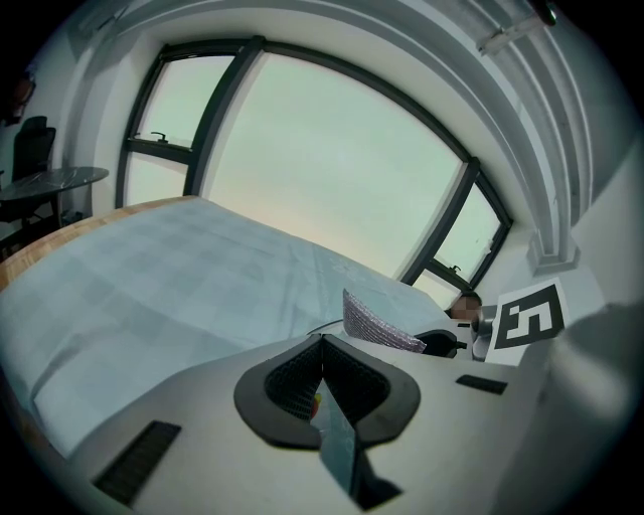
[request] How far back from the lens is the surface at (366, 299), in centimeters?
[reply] around 44.0 cm
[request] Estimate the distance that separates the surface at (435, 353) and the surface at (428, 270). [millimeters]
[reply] around 1205 mm
